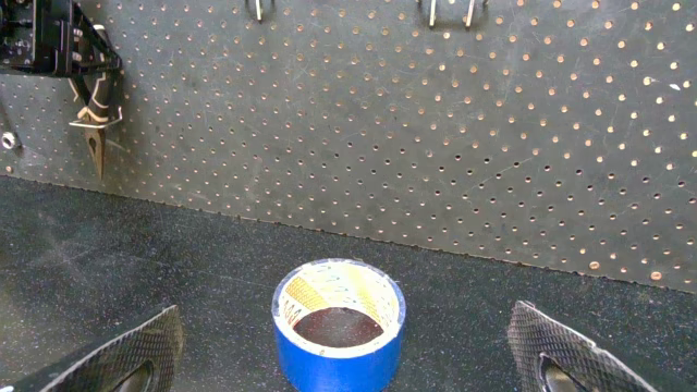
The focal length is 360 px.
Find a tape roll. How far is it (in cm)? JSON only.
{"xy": [328, 283], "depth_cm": 27.5}
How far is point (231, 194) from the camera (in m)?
0.41
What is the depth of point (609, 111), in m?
0.28
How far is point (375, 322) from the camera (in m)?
0.29
